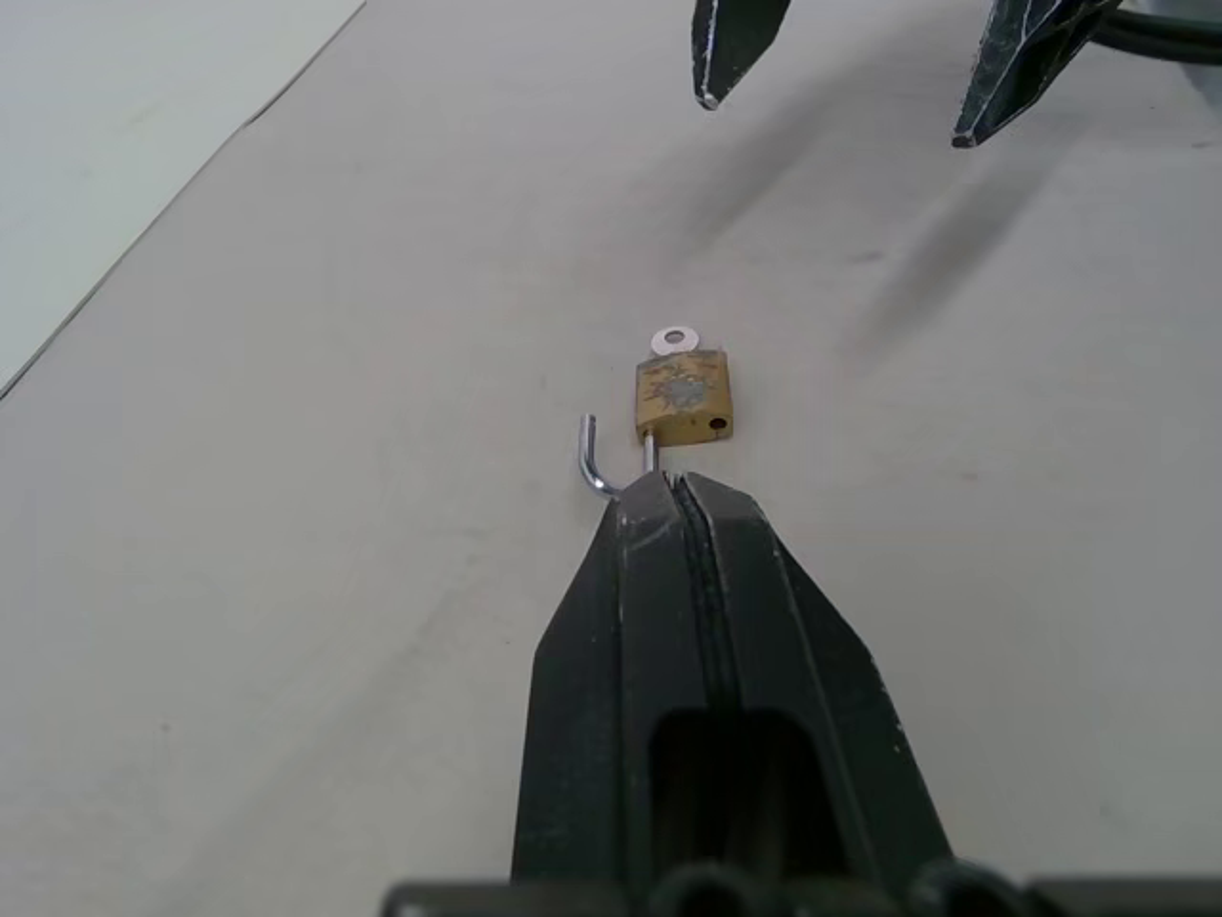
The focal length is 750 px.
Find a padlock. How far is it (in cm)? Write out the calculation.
Pixel: (684, 405)
Endpoints: (636, 398), (730, 398)
Size in pixels = 730 - 636 = 94 px
Actual size: about 2.2 cm
Depth = focal length * actual size / size in pixels = 750 * 2.2 / 94 = 17.6 cm
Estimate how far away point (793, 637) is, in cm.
6.4
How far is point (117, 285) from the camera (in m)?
0.268
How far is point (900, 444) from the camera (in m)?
0.165
